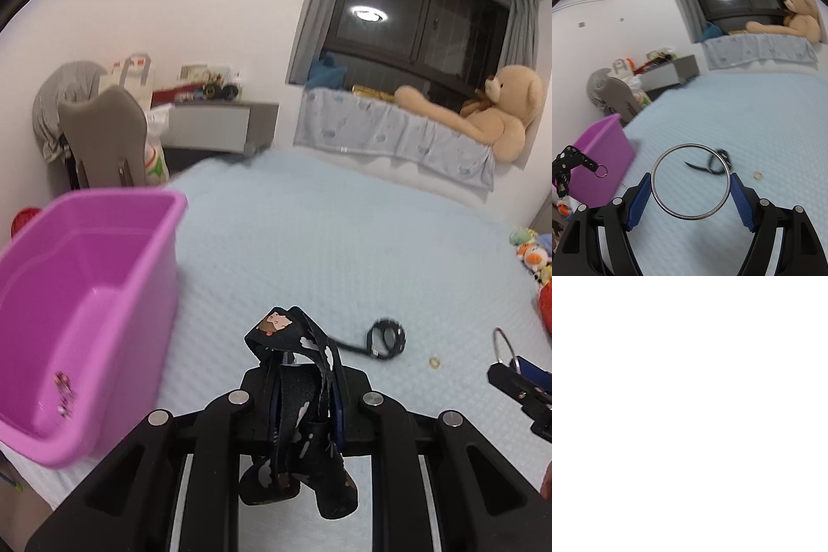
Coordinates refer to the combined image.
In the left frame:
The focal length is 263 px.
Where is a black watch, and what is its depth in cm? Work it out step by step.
Pixel: (385, 344)
Opposite edges: (354, 353), (404, 330)
Apparent span = sqrt((404 - 354)**2 + (353 - 330)**2) = 55 px
True span ~ 8.8 cm
Depth = focal length * true span / apparent span = 263 * 8.8 / 55 = 42.1 cm
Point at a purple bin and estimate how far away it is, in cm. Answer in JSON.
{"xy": [92, 312], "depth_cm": 33.5}
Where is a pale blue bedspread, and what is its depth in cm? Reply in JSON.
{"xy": [327, 252], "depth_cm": 60.1}
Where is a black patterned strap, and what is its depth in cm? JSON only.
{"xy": [298, 339], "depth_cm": 9.8}
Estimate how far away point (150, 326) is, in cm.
24.9
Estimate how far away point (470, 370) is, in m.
0.412
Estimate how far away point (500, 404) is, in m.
0.356
